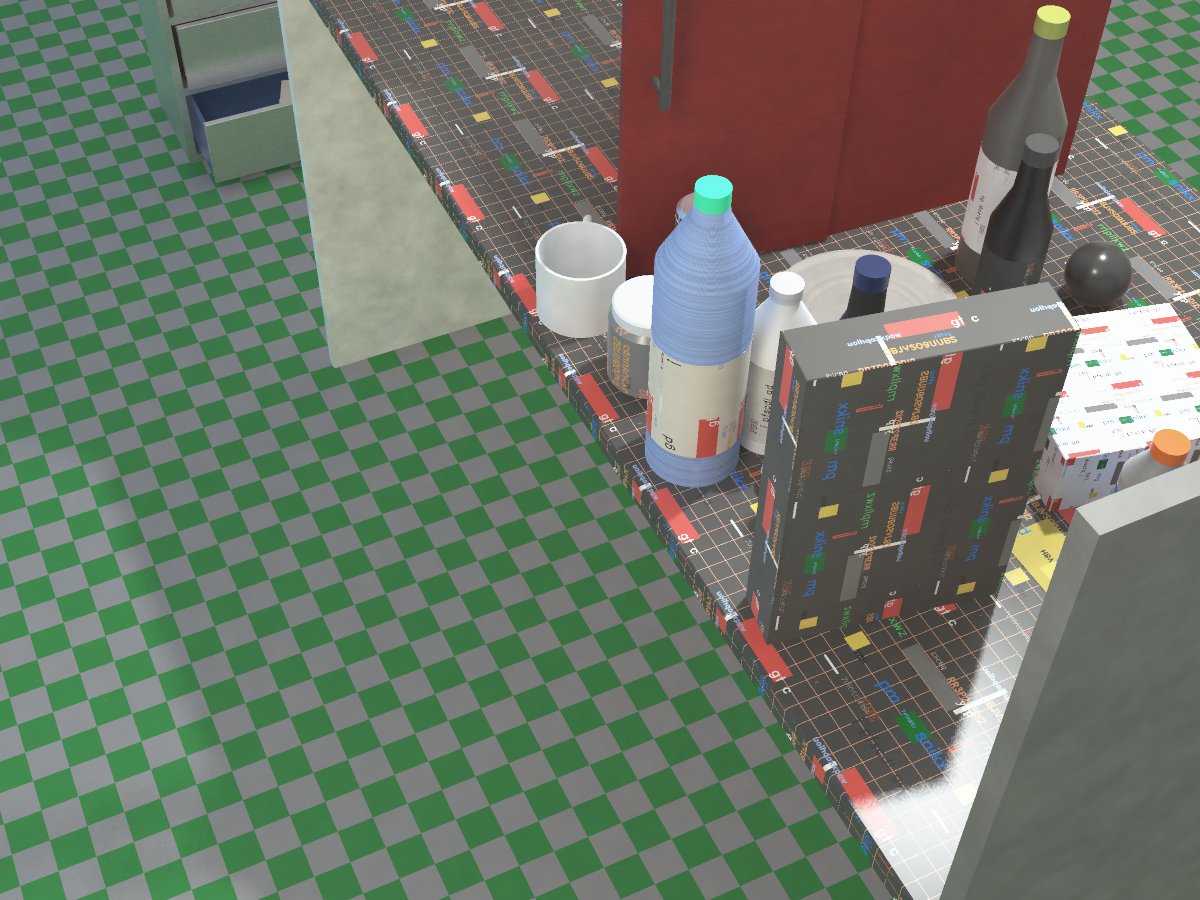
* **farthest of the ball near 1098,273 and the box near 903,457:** the ball
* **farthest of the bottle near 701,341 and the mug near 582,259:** the mug
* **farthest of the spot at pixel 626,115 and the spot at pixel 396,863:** the spot at pixel 396,863
